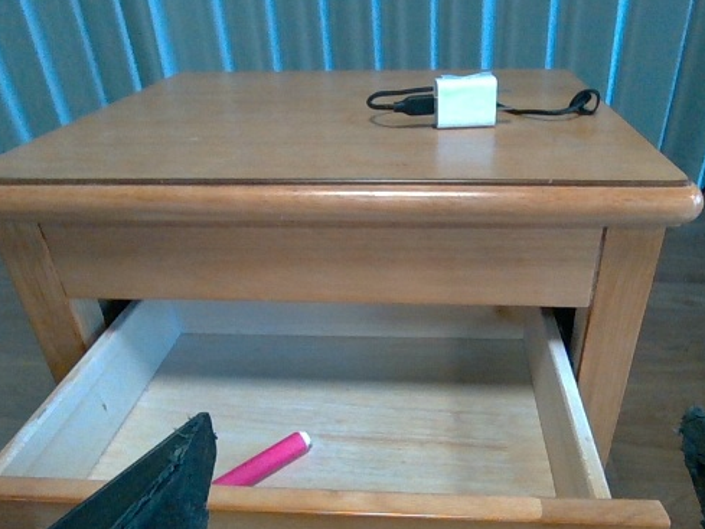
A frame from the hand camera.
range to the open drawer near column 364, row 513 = 9.5 inches
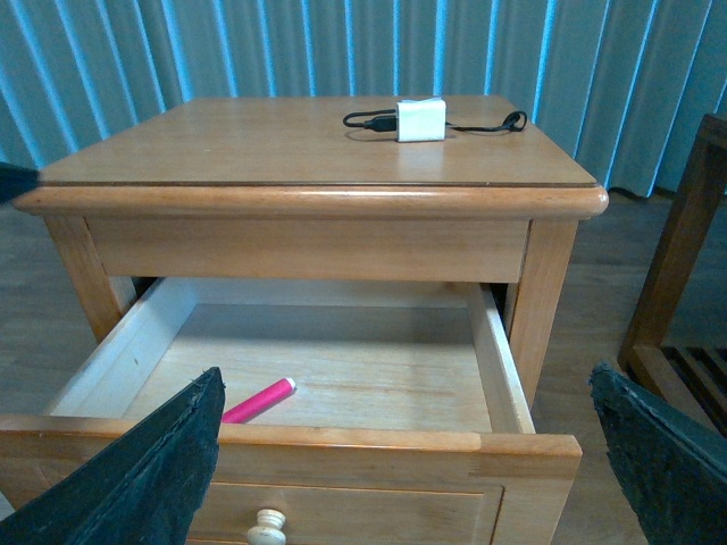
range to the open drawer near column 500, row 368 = 14.6 inches
